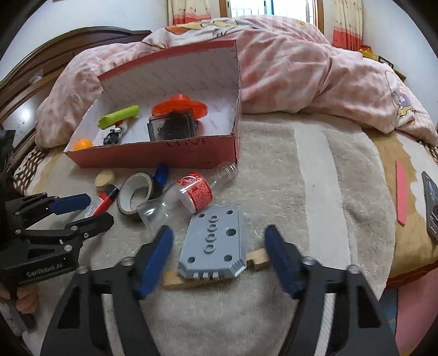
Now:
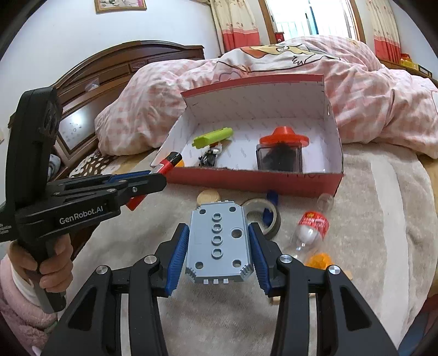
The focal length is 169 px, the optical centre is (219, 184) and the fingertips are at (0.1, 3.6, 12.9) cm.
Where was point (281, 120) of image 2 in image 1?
[192, 93]
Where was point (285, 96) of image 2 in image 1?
[195, 67]
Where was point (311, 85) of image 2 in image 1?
[221, 52]
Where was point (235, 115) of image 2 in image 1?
[146, 93]
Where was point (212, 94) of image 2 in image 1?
[124, 74]
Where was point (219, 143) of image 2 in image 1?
[123, 122]
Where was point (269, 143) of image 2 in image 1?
[161, 114]
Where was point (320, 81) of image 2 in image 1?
[231, 46]
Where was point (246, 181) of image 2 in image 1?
[135, 156]
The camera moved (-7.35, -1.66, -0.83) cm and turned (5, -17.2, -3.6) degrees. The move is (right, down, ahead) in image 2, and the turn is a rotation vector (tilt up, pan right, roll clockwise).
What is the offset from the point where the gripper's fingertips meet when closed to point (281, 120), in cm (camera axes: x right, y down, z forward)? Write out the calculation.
Same point in image 1: (192, 93)
Lens distortion: too large to triangulate
Depth by eye ≈ 28.4 cm
Right of the camera ≈ 11.7 cm
Down from the camera ≈ -11.8 cm
From the fingertips = (right, down, depth) − fingertips = (11.7, -11.8, 28.4) − (0.1, 3.6, 12.9) = (11.6, -15.4, 15.5) cm
Is that point where the fingertips would close? no
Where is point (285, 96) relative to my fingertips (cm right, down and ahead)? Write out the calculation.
Same point in image 1: (195, 67)
Lens distortion: too large to triangulate
Depth by eye ≈ 24.7 cm
Right of the camera ≈ 11.6 cm
Down from the camera ≈ -15.2 cm
From the fingertips = (right, down, depth) − fingertips = (11.6, -15.2, 24.7) − (0.1, 3.6, 12.9) = (11.5, -18.8, 11.8) cm
Is that point where the fingertips would close? no
